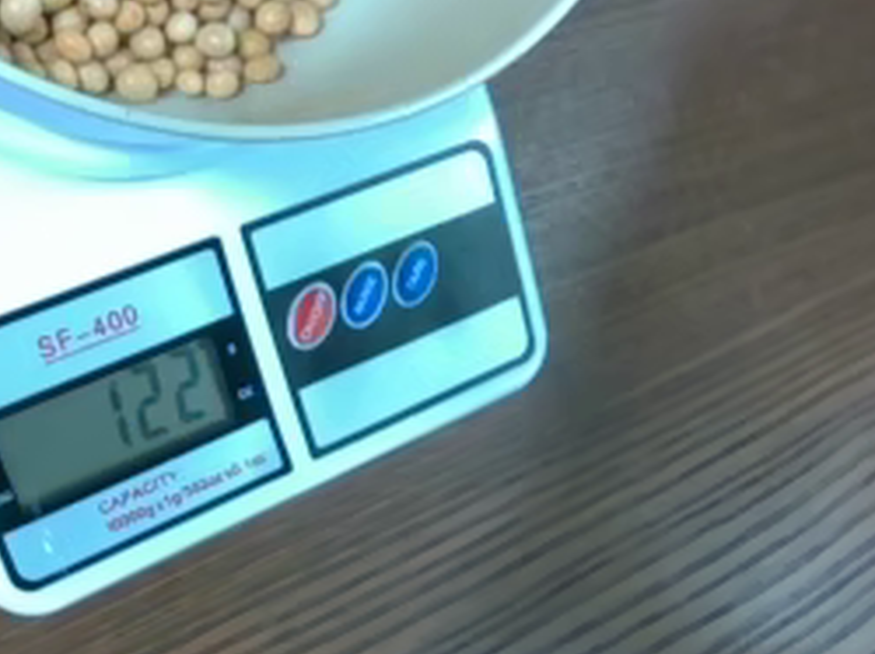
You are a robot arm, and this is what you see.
Input: How long is the display physically?
A: 17.1 cm
B: 5.0 cm
C: 9.2 cm
D: 31.7 cm
Output: B
Input: In the real world, how wide is the display?
Output: 2.0 cm
Input: Tell me the distance from the viewpoint to the scale.
A: 101.5 cm
B: 39.2 cm
C: 24.4 cm
D: 63.1 cm
Output: C
Input: How far does the camera sit from the display?
A: 24.0 cm
B: 11.7 cm
C: 49.1 cm
Output: A
